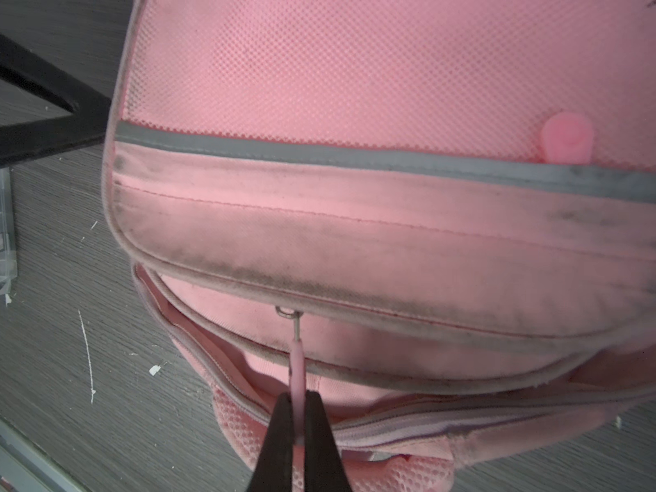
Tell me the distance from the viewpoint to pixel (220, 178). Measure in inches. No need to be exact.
4

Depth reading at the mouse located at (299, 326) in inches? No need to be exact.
Not in frame

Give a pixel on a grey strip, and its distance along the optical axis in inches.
(391, 160), 4 inches

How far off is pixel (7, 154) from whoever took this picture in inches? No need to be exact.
4

